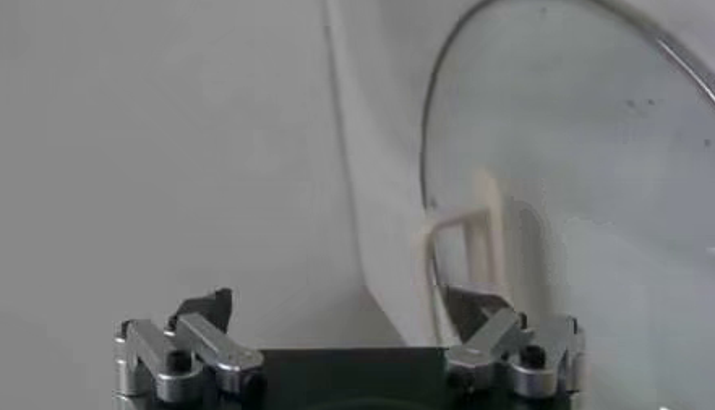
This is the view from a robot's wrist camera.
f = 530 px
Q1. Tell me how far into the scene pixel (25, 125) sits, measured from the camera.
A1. 54.9 centimeters.

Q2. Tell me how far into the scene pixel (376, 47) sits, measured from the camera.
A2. 47.5 centimeters.

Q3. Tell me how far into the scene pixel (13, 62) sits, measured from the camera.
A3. 53.0 centimeters.

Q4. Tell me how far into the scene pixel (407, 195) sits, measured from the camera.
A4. 48.5 centimeters.

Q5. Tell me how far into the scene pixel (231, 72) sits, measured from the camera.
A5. 59.8 centimeters.

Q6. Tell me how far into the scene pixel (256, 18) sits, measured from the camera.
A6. 59.1 centimeters.

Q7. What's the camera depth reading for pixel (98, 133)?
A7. 57.3 centimeters.

